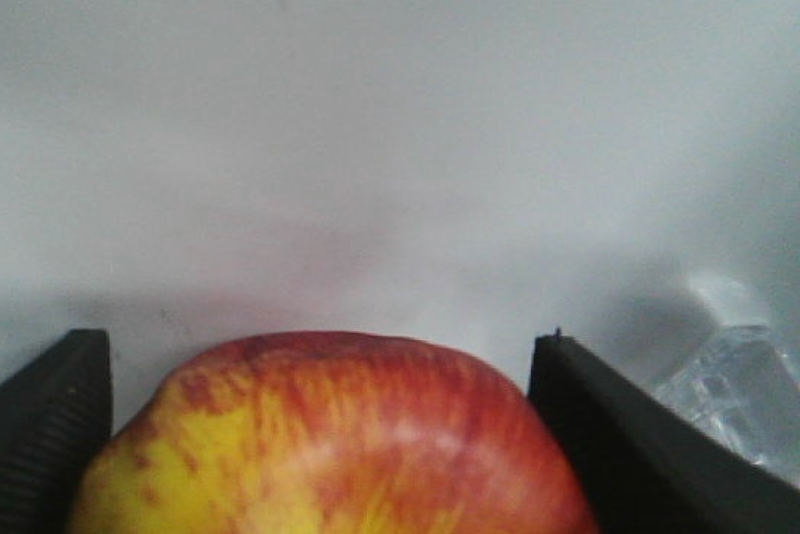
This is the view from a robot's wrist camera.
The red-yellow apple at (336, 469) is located 3 cm from the end effector's fingertips.
